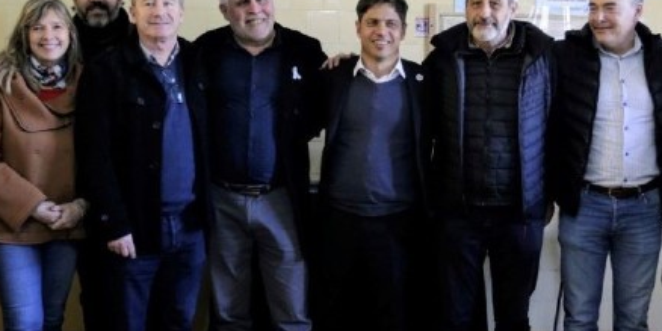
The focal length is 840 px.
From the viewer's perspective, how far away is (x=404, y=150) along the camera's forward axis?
3.00 meters

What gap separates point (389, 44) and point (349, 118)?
0.95ft

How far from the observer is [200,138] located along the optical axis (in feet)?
9.40

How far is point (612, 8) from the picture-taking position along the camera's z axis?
3.01 m

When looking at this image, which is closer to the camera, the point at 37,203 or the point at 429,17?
the point at 37,203

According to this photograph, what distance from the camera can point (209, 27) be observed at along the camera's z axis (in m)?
3.98

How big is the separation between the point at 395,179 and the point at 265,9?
746 mm

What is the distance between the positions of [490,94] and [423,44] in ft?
3.95

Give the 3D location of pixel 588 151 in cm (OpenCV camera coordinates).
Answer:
(92, -5, 307)

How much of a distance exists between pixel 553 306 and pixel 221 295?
196 centimetres

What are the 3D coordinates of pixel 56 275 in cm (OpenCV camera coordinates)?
(-96, 38, 286)

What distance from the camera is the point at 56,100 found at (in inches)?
109

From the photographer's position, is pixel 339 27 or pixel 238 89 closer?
pixel 238 89

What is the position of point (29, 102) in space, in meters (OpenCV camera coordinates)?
(-0.99, -0.21, 2.72)

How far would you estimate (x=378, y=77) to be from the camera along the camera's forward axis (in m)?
3.01

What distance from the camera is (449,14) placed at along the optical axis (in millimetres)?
4107

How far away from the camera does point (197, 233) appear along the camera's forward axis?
9.60ft

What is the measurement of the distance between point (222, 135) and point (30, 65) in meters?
0.68

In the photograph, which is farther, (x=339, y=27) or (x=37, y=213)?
(x=339, y=27)

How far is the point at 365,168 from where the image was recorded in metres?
2.97

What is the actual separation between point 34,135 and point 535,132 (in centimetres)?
172
